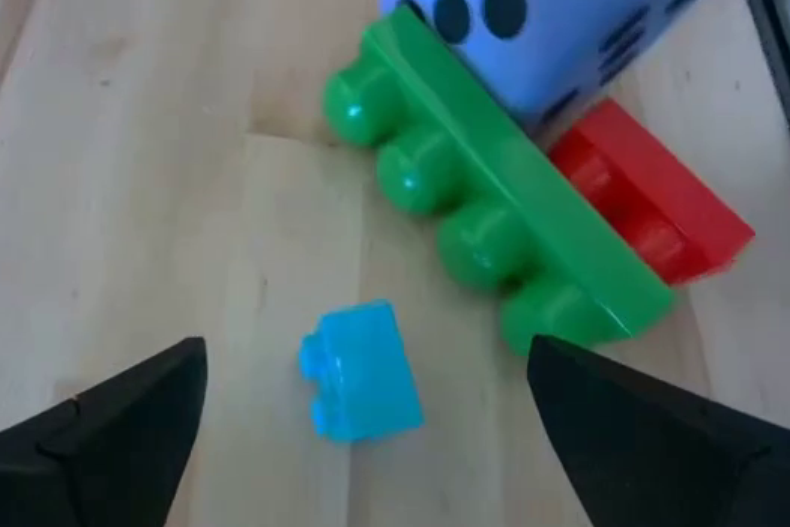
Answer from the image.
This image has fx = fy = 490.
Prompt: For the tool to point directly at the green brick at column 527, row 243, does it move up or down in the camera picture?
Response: Up.

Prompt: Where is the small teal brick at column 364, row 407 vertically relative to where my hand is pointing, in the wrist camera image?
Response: Down: 0.6 inches.

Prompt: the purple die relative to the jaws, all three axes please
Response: Right: 2.0 inches, up: 2.7 inches, forward: 2.1 inches.

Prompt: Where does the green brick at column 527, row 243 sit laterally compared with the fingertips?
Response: Right: 2.0 inches.

